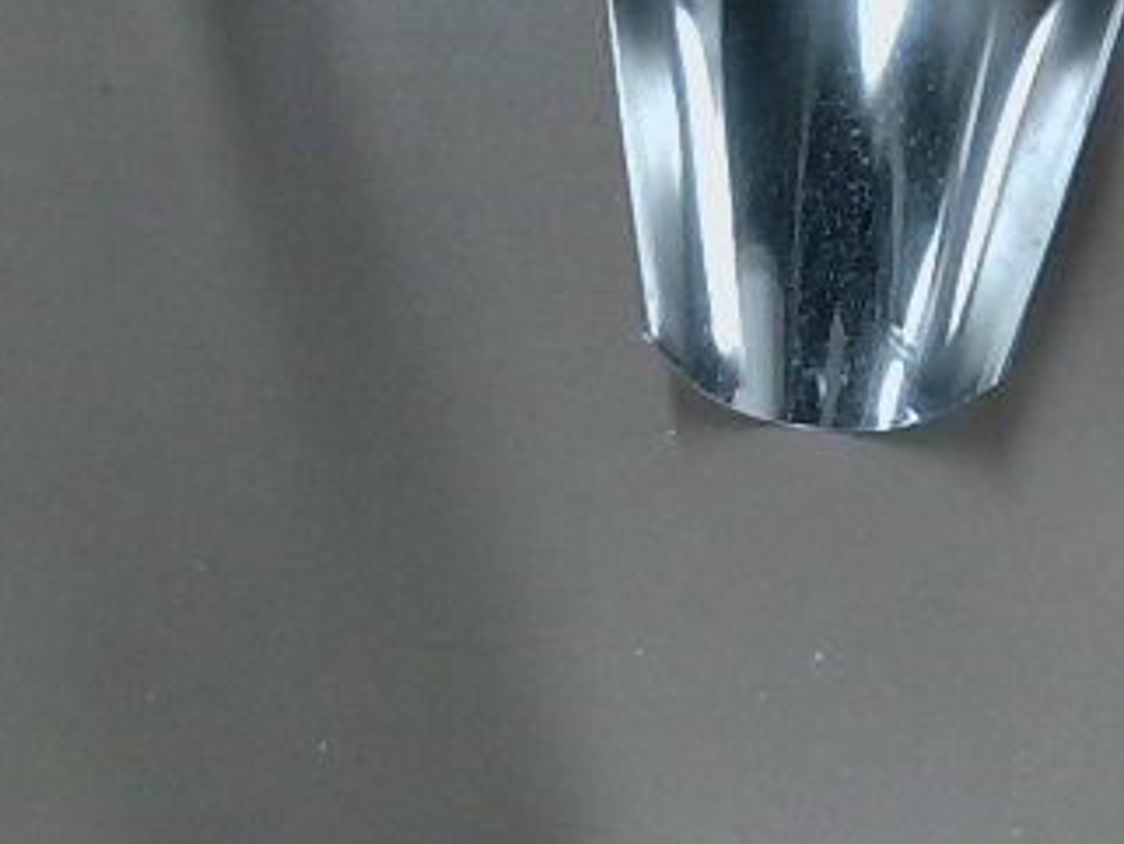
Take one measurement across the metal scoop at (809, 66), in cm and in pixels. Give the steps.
Actual size ≈ 9.0 cm
Edges: (618, 66), (1104, 66)
Apparent size = 1104 - 618 = 486 px
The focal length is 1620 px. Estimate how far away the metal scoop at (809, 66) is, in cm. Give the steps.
Depth = focal length × actual size / apparent size = 1620 × 9.0 / 486 = 30.0 cm
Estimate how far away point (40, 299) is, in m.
0.325
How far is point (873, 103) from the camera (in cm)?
30.1
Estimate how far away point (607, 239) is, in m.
0.325
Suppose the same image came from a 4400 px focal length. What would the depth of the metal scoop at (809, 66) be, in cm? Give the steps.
Depth = focal length × actual size / apparent size = 4400 × 9.0 / 486 = 81.5 cm
